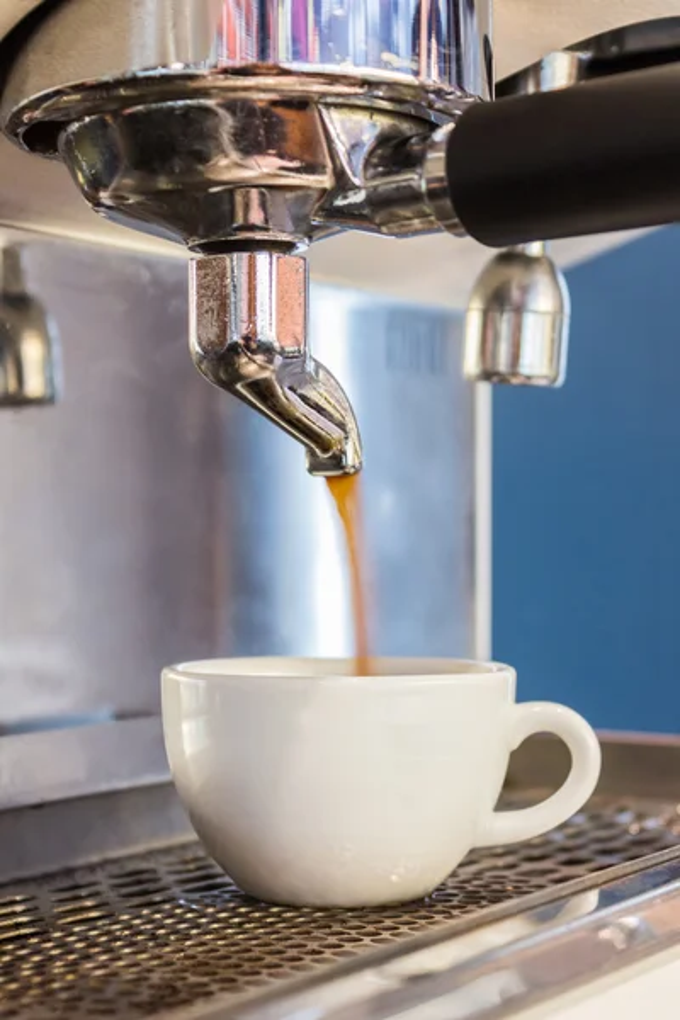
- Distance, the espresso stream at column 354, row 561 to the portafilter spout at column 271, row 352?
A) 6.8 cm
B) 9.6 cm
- A
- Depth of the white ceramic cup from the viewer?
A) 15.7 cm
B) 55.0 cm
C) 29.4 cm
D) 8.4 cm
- B
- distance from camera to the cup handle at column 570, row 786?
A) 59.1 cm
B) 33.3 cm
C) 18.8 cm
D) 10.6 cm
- A
